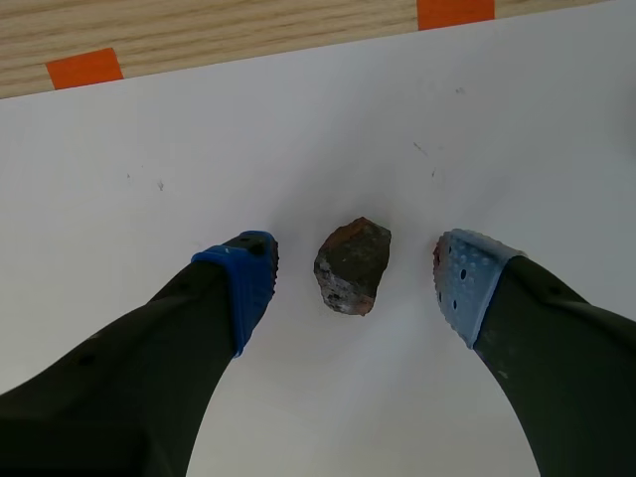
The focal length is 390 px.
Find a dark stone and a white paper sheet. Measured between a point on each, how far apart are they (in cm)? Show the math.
Dark stone: at (353, 265), depth ≈ 10.6 cm
White paper sheet: at (298, 130), depth ≈ 11.1 cm
Gap across the image ≈ 4.1 cm
Depth gap = 11.1 - 10.6 = 0.5 cm
Total distance = √(gap across the image² + depth gap²) = √(4.1² + 0.5²) = 4.1 cm
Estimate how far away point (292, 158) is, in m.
0.11
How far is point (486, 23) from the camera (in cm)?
10.2
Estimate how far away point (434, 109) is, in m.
0.11
